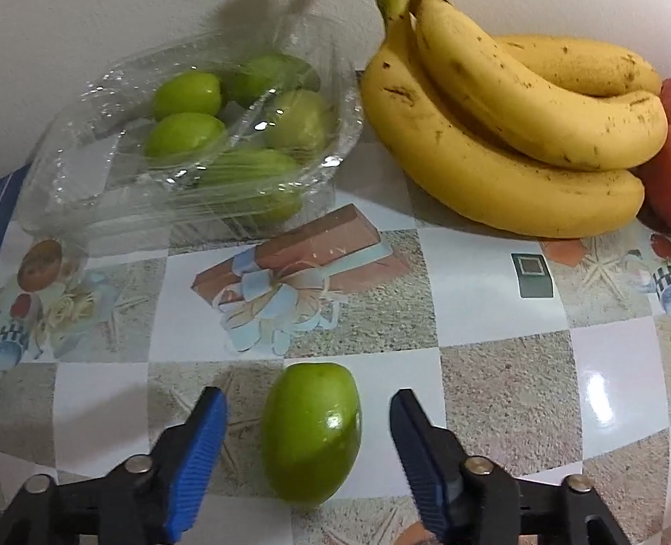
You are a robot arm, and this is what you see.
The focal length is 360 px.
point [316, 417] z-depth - 4.3 inches
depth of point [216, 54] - 7.8 inches
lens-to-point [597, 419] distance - 5.0 inches
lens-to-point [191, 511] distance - 2.5 inches
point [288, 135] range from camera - 6.0 inches
